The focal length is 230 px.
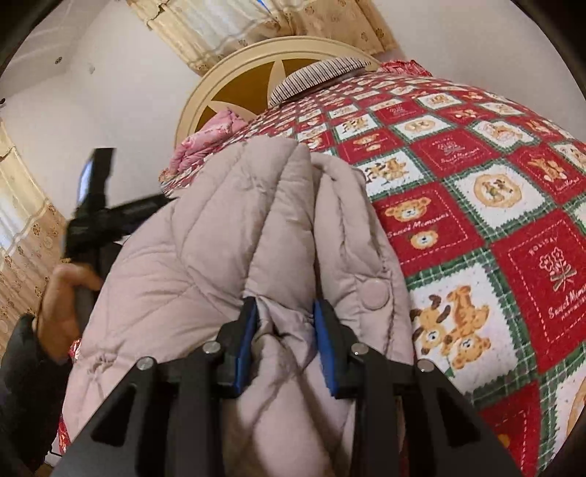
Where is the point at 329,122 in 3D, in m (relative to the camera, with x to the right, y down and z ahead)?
(0.102, -0.298, 0.452)

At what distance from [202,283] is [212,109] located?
173.8cm

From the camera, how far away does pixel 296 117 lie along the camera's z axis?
26.29 inches

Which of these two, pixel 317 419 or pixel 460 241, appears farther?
pixel 460 241

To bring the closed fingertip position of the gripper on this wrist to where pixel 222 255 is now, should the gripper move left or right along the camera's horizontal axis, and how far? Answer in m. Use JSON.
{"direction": "left", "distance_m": 0.036}

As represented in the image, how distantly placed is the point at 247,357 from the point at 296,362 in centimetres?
2.5

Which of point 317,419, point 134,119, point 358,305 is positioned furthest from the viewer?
point 134,119

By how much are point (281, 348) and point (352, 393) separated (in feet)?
0.127

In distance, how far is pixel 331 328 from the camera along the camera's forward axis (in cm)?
8.8

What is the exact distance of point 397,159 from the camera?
223 mm

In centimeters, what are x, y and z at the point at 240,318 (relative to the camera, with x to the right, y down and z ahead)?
(-2.0, 3.0, 9.5)

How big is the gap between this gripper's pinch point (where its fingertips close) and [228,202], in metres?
0.074

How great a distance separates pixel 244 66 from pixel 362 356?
1722mm

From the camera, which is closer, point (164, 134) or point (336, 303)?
point (336, 303)

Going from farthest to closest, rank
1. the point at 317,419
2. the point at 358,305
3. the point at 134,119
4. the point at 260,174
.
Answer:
the point at 134,119, the point at 260,174, the point at 358,305, the point at 317,419

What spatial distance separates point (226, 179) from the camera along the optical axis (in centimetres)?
13.9

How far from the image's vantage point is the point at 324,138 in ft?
1.214

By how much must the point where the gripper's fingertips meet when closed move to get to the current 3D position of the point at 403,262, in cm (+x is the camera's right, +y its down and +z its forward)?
(7.9, -2.8, 0.9)

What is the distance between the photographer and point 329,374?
70 mm

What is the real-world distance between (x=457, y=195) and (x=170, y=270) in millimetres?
226

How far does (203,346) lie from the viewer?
75 millimetres

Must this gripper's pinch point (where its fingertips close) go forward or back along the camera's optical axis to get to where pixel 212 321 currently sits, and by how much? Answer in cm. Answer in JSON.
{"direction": "back", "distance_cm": 2.1}

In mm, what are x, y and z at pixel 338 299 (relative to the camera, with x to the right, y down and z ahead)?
(27, 25, 110)

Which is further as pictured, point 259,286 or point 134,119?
point 134,119

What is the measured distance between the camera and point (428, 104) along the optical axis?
28.8 cm

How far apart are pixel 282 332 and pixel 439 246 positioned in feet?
0.392

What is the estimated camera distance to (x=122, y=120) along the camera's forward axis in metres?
1.393
